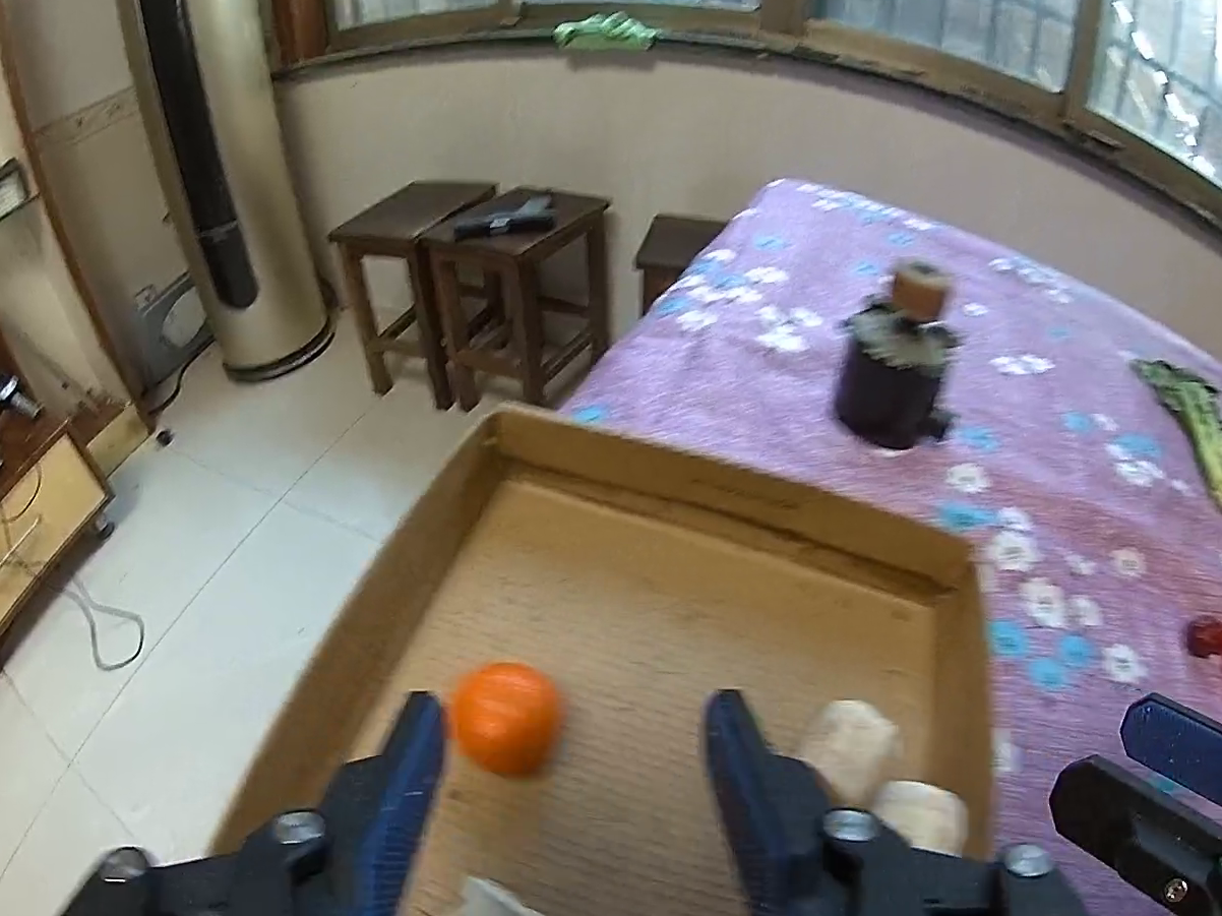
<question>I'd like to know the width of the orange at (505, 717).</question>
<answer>Around 3.5 cm</answer>
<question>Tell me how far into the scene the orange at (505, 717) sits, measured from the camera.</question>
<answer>Around 17.3 cm</answer>
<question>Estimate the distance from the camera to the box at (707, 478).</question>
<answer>Around 23.1 cm</answer>
